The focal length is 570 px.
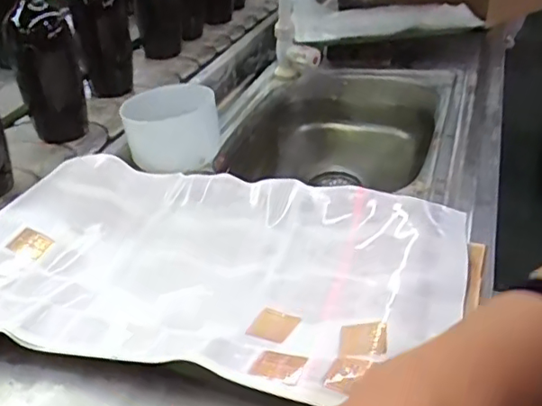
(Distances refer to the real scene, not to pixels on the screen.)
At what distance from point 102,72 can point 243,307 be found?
0.606m

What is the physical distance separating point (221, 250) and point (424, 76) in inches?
24.65

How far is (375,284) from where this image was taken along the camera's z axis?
511 millimetres

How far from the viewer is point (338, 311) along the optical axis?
49.0 cm

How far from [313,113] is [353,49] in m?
0.161

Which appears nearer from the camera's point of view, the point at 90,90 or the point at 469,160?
the point at 469,160

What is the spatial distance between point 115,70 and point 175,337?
62.7 centimetres

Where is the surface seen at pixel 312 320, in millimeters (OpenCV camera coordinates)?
(36, 102, 488)

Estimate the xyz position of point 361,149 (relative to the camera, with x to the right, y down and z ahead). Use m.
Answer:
(0.165, -0.096, 1.050)

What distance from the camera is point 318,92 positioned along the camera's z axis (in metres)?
1.118

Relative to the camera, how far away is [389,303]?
0.484m

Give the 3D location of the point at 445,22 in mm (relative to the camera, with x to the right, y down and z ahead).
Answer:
(364, -375, 1222)

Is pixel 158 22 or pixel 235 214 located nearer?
pixel 235 214

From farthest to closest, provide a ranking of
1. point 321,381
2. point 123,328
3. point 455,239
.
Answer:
point 455,239 > point 123,328 > point 321,381

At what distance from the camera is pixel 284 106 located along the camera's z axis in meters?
1.047

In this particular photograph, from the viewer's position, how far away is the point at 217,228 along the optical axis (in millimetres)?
636

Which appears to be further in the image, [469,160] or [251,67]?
[251,67]

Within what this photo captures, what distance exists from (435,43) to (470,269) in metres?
0.620

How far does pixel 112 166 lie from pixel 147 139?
2.19 inches

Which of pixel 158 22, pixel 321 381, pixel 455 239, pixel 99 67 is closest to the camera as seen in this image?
pixel 321 381

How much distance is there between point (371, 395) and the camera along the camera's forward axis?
20.3 centimetres

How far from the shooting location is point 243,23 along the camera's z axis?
4.465ft

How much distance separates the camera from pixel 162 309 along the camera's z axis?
50.8 cm
